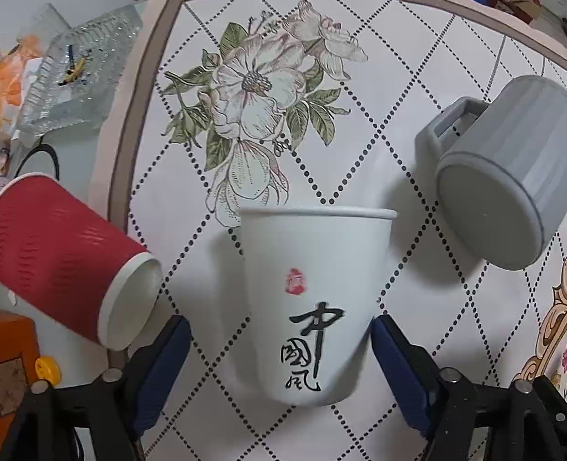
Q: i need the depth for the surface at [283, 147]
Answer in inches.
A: 6.7 in or so.
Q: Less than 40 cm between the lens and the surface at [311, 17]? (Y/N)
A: Y
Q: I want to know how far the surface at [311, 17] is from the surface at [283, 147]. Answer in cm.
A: Roughly 12.7 cm.
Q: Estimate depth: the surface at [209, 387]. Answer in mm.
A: I'd say 159 mm.
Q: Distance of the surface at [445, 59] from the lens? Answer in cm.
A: The surface at [445, 59] sits about 17.0 cm away.
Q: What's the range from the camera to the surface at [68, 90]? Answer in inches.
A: That's 7.3 in.
